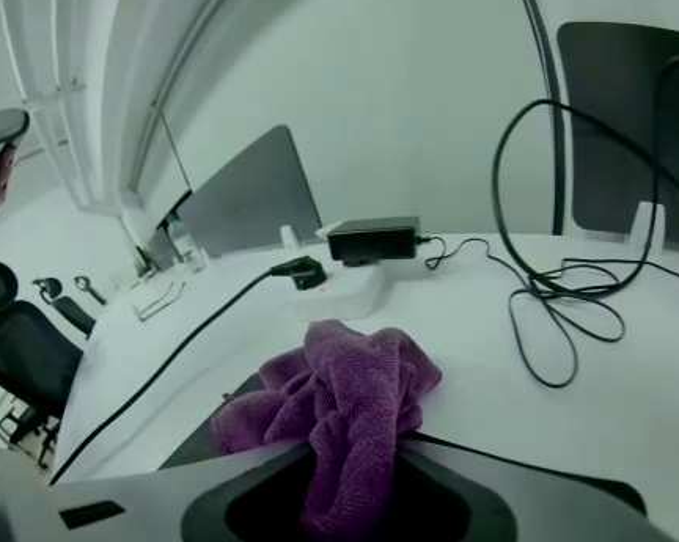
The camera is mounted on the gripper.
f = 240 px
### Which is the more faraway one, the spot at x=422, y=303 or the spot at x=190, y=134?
The spot at x=190, y=134

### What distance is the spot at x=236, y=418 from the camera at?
11.0 cm

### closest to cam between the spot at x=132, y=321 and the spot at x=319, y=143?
The spot at x=132, y=321

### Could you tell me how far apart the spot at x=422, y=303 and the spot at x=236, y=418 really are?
17.5 cm

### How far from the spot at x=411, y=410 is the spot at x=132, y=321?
78.0 cm

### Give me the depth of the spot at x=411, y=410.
10.3 cm

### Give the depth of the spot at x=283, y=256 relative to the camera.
53.4 cm

